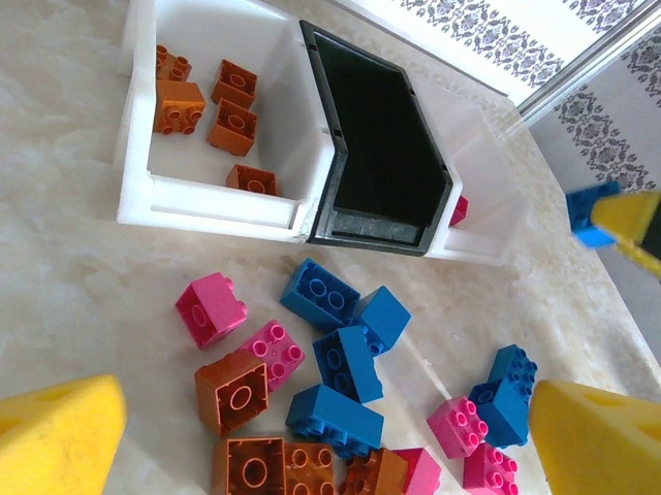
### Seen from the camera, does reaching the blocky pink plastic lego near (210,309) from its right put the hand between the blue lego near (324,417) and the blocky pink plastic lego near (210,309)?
yes

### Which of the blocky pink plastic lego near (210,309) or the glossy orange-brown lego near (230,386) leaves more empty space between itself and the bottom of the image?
the blocky pink plastic lego

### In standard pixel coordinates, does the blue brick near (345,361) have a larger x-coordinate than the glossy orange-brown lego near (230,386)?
yes

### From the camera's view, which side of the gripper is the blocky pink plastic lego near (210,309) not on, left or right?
right

